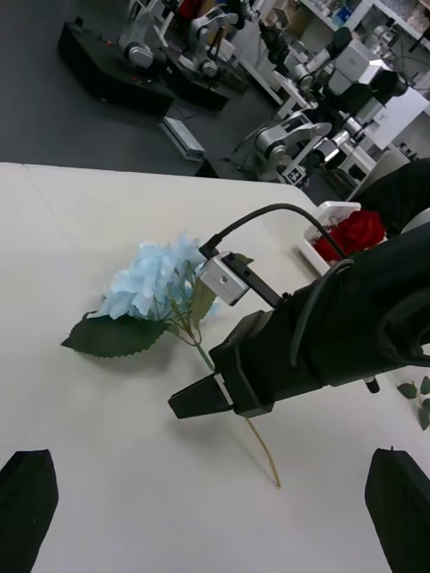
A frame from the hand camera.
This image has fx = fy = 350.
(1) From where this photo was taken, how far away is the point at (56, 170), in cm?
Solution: 48.2 cm
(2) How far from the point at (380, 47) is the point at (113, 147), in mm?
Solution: 1638 mm
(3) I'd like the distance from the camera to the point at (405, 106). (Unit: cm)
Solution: 251.7 cm
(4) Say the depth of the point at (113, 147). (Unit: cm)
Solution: 215.7 cm
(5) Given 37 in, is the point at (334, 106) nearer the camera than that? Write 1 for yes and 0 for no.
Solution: 0
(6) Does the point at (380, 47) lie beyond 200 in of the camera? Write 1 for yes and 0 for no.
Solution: 0
